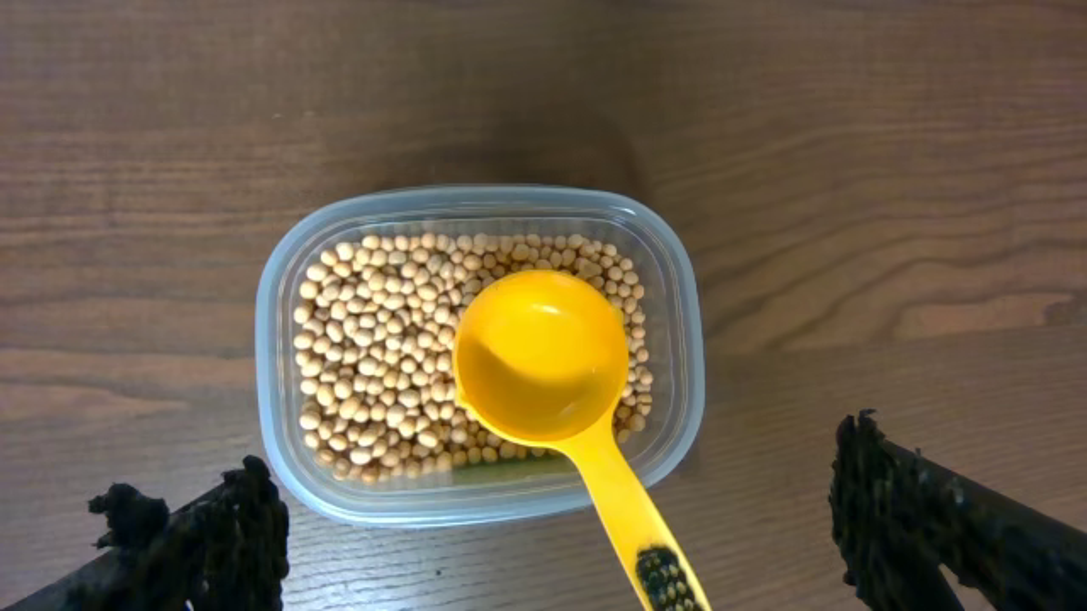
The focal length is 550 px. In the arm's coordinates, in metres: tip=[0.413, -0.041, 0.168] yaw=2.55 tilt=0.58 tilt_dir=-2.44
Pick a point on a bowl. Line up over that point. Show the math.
Bowl: pixel (506, 491)
Spot straight below the gripper: (481, 428)
Offset right in the picture: about 0.008 m
Offset up in the picture: about -0.021 m
Picture right, in the arm's axes = (cos(yaw), sin(yaw)) = (cos(2.55), sin(2.55)) = (-0.830, 0.558)
Picture up, in the arm's axes = (-sin(yaw), cos(yaw)) = (-0.558, -0.830)
Move = offset right * picture right + offset up * picture up = 0.008 * (-0.830, 0.558) + (-0.021) * (-0.558, -0.830) = (0.005, 0.022) m
New position = tip + move = (0.413, -0.041) + (0.005, 0.022) = (0.418, -0.019) m
Distance to move = sqrt(0.005^2 + 0.022^2) = 0.023 m
Lined up before the move (within 0.02 m)? 0.023 >= 0.02, so no
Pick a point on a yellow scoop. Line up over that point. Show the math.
Yellow scoop: pixel (540, 338)
Spot straight below the gripper: (481, 428)
Offset right in the picture: about 0.021 m
Offset up in the picture: about 0.036 m
Picture right, in the arm's axes = (cos(yaw), sin(yaw)) = (cos(2.55), sin(2.55)) = (-0.830, 0.558)
Picture up, in the arm's axes = (-sin(yaw), cos(yaw)) = (-0.558, -0.830)
Move = offset right * picture right + offset up * picture up = 0.021 * (-0.830, 0.558) + 0.036 * (-0.558, -0.830) = (-0.038, -0.018) m
New position = tip + move = (0.413, -0.041) + (-0.038, -0.018) = (0.375, -0.059) m
Distance to move = sqrt((-0.038)^2 + (-0.018)^2) = 0.042 m
Lined up before the move (within 0.02 m)? 0.042 >= 0.02, so no
